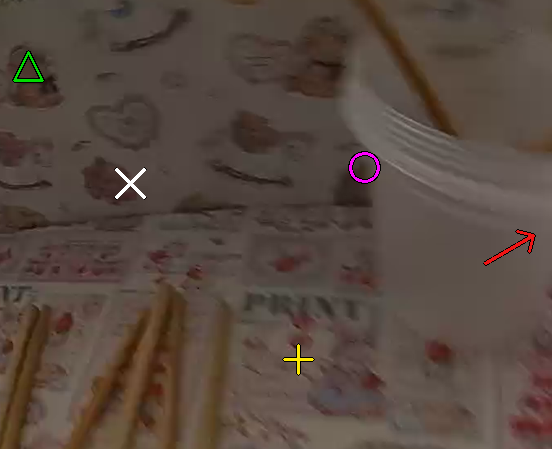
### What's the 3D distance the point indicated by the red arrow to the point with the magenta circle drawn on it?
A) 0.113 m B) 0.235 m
A) 0.113 m

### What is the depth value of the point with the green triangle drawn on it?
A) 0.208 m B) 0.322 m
A) 0.208 m

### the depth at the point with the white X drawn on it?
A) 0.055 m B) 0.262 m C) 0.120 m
B) 0.262 m

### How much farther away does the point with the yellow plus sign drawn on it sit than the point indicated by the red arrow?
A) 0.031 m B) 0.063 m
B) 0.063 m

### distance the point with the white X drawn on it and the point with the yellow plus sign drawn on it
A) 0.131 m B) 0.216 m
A) 0.131 m

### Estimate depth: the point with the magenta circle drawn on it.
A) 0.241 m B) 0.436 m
A) 0.241 m

